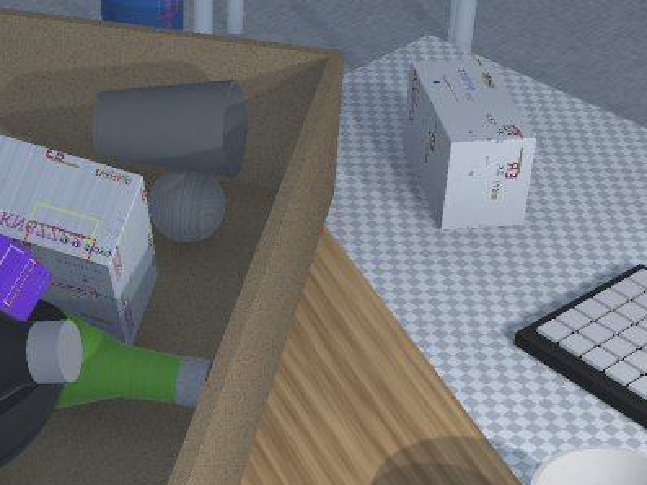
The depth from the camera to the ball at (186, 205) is 1.132 metres.
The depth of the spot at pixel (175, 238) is 1.149 metres.
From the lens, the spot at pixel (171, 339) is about 1.071 metres away.
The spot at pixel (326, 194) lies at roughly 1.190 metres from the camera.
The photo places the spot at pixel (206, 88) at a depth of 1.115 metres.
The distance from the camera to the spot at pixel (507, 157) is 1.181 metres.
